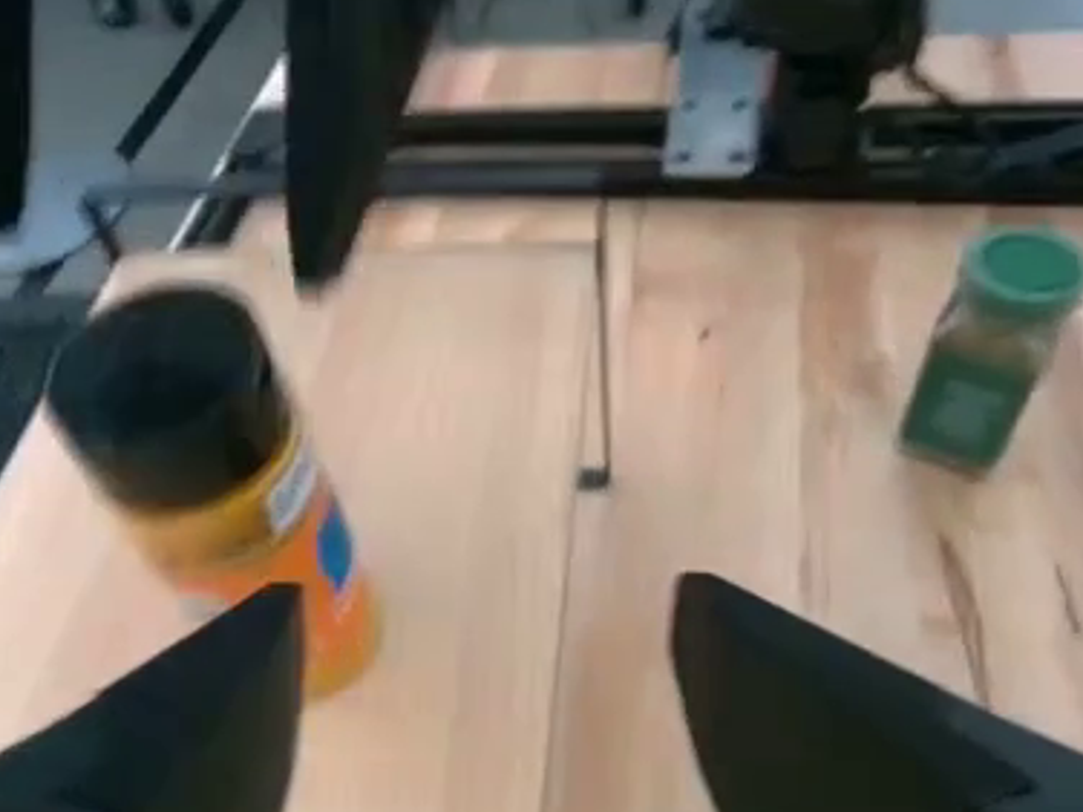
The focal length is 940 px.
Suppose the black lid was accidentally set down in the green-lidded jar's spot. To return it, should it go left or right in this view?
Left
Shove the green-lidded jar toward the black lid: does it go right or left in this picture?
Left
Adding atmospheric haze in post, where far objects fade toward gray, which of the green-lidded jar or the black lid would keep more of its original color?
The black lid
